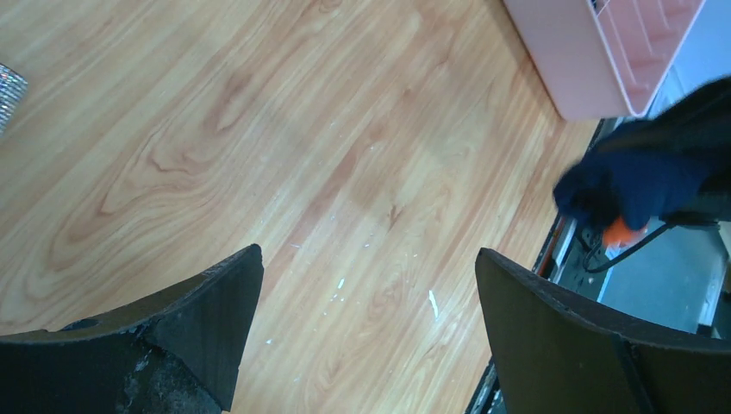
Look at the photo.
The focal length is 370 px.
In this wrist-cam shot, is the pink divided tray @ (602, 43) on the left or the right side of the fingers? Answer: right
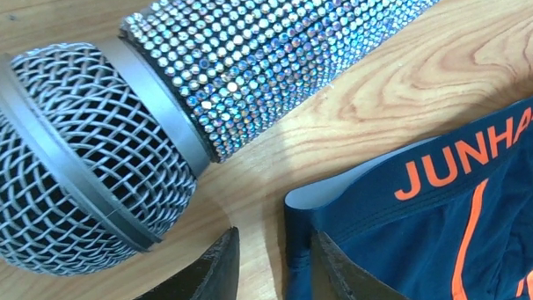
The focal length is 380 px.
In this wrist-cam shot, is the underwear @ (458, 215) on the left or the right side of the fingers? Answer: right
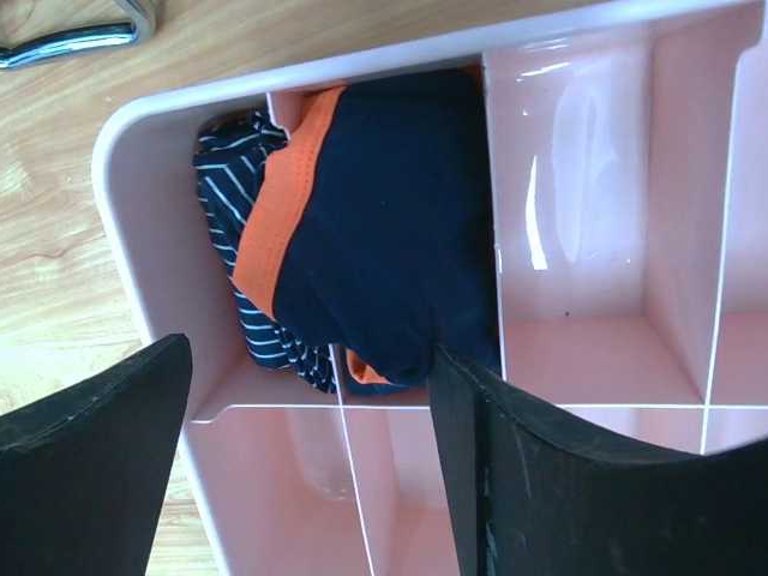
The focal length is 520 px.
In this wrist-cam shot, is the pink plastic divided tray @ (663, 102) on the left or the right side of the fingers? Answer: right
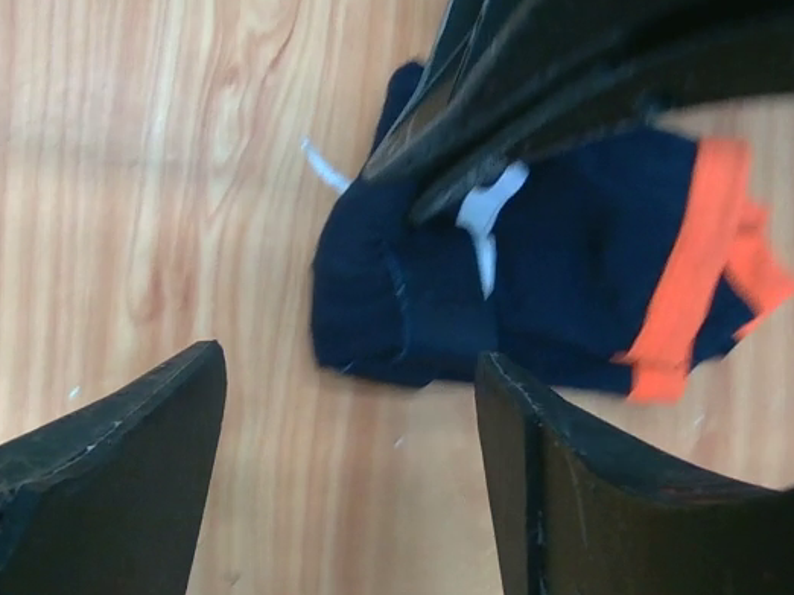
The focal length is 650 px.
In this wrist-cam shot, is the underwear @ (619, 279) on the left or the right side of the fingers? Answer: right
